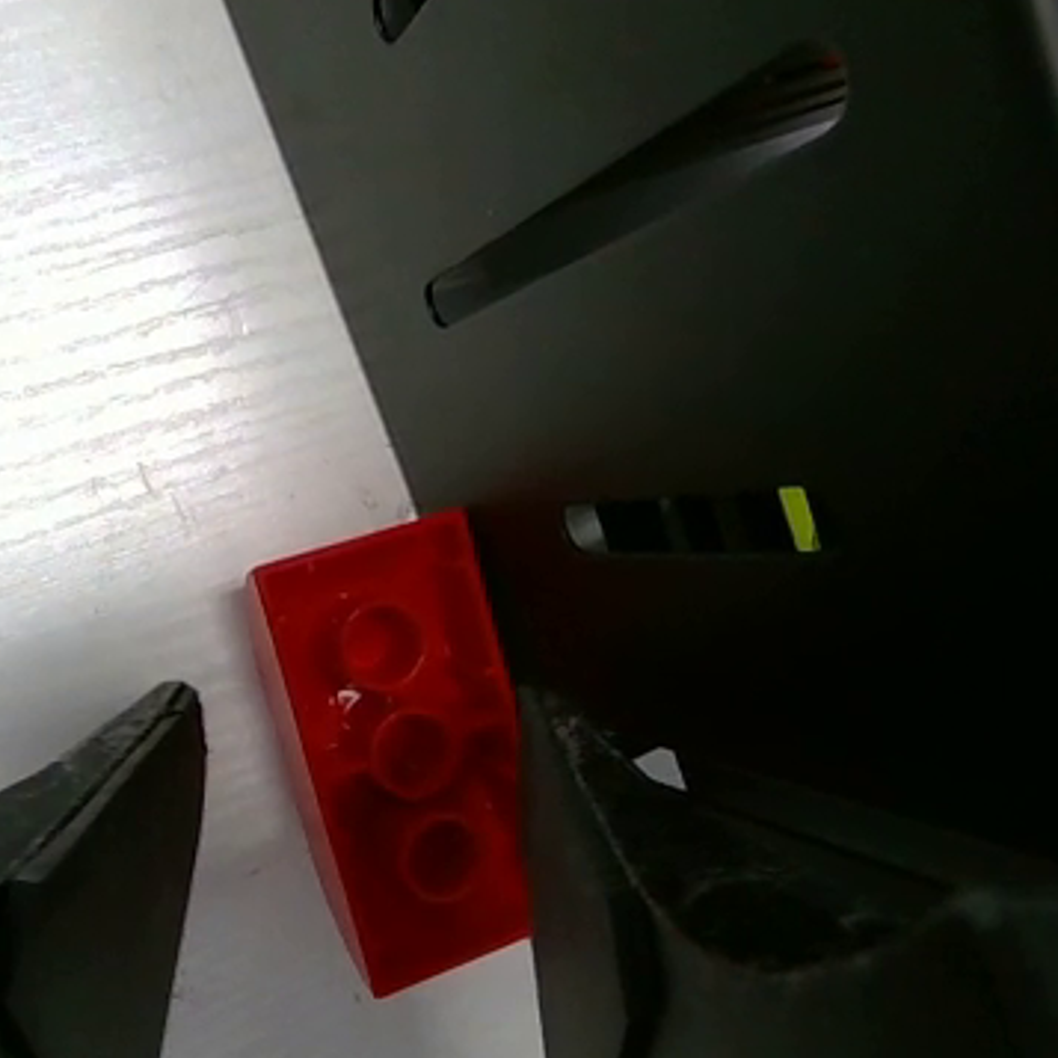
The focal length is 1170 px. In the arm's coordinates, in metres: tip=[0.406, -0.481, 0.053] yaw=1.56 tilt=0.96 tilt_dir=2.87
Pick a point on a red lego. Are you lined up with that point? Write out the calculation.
Red lego: pixel (392, 691)
Spot straight below the gripper: (330, 707)
Error right in the picture ≈ 0.008 m
Error up in the picture ≈ 0.002 m
Picture right, in the arm's axes = (cos(yaw), sin(yaw)) = (cos(1.56), sin(1.56)) = (0.011, 1.000)
Picture up, in the arm's axes = (-sin(yaw), cos(yaw)) = (-1.000, 0.011)
Move = error right × picture right + error up × picture up = 0.008 × (0.011, 1.000) + 0.002 × (-1.000, 0.011) = (-0.002, 0.008) m
New position = tip + move = (0.406, -0.481) + (-0.002, 0.008) = (0.404, -0.473) m
Distance to move = √((-0.002)² + 0.008²) = 0.008 m
Lined up (within 0.02 m)? 0.008 < 0.02, so yes
